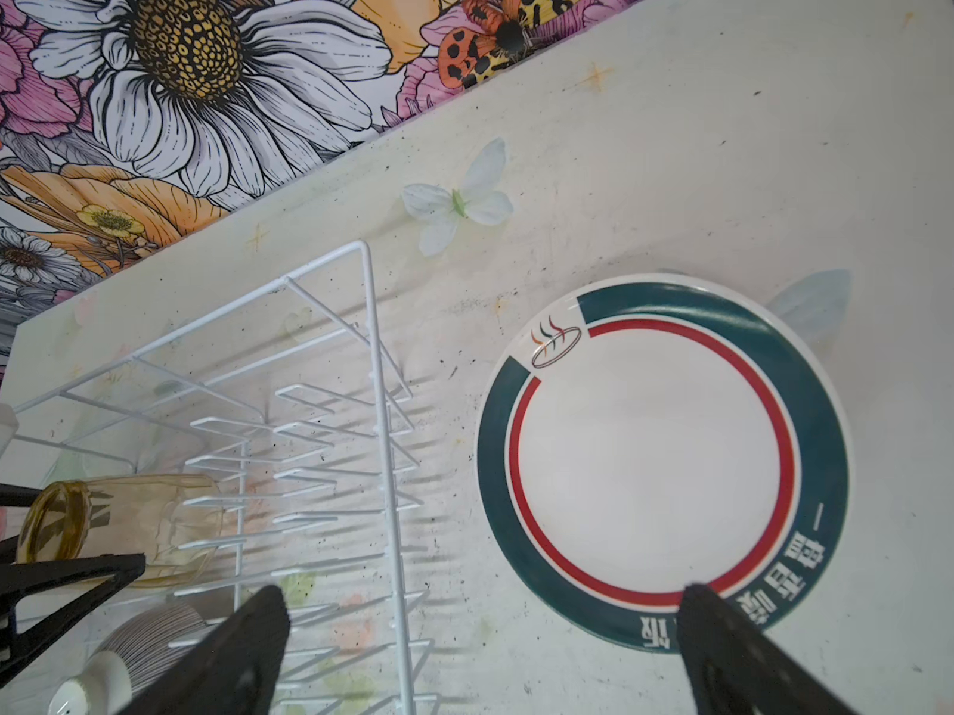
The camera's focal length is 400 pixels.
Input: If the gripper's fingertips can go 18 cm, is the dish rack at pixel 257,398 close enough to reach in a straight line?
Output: No
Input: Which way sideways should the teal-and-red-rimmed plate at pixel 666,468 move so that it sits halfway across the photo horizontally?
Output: Left
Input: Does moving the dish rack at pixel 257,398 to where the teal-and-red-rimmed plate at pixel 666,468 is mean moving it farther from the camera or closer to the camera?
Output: Closer
